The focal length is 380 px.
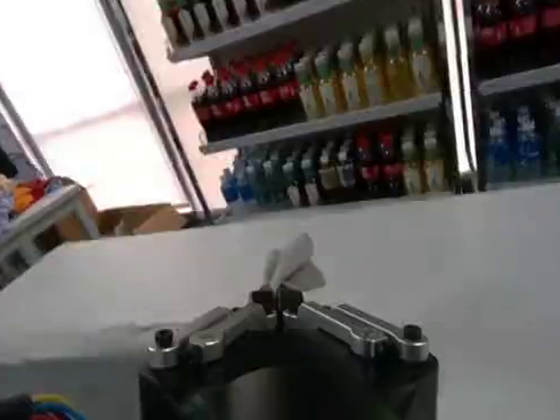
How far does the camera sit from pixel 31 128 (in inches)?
107.30

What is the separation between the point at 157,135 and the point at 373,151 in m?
1.51

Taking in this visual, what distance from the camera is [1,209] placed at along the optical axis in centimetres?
117.8

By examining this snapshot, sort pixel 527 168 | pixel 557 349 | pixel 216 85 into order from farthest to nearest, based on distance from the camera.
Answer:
1. pixel 216 85
2. pixel 527 168
3. pixel 557 349

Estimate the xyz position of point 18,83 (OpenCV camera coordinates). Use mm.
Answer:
(-1813, -873, 2550)

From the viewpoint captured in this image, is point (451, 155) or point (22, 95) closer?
point (451, 155)

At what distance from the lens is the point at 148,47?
2.10 meters

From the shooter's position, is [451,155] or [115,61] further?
[115,61]

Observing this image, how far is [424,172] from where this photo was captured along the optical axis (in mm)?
1273

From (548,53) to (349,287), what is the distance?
1027 mm

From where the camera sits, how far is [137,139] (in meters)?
2.47

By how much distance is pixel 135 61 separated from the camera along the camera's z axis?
2162 mm

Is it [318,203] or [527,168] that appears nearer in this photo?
[527,168]

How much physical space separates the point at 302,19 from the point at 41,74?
1.94 m

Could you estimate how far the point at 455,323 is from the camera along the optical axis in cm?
34.1

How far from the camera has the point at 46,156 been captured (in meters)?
2.83

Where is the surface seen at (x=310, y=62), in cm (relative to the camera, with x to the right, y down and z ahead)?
(10.2, -49.4, 127.7)

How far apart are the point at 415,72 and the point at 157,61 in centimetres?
152.9

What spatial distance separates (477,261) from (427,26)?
37.07 inches

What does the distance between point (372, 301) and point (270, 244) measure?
0.660 ft

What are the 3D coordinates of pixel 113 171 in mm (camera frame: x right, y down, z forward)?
(-1201, -274, 2679)

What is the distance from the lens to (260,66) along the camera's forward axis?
1.34 metres

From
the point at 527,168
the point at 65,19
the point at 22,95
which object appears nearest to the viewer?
the point at 527,168
